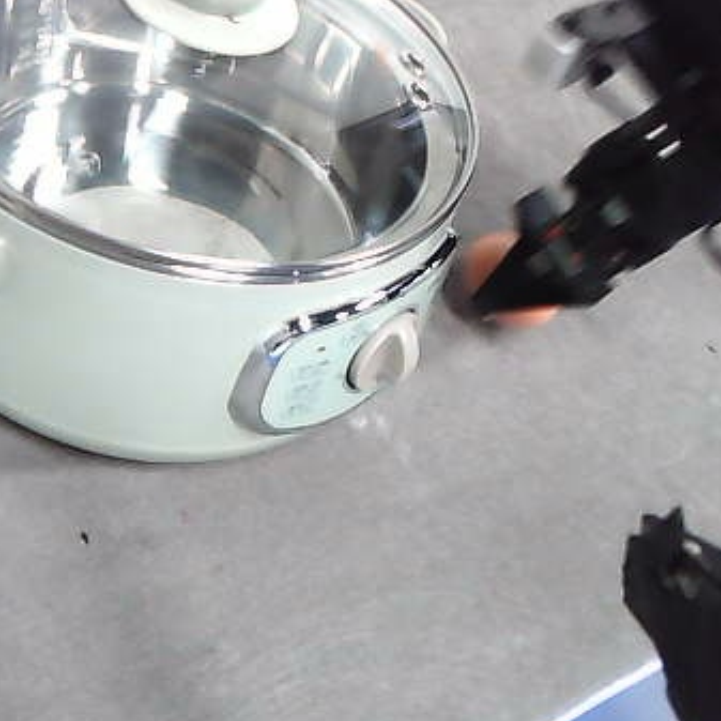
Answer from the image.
**Distance and direction, both horizontal and vertical, from the gripper's aim to the lid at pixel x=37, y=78 in inches?**
Left by 4.9 inches / up by 1.4 inches.

**Report fingertip-to-pot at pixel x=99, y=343 range. Measure in inches.**
9.1 inches.

**How distant is the egg from the gripper fingertips in inches?**
16.4 inches.

**How far does the hand need to go straight ahead to be even with the lid in inches?**
13.8 inches.

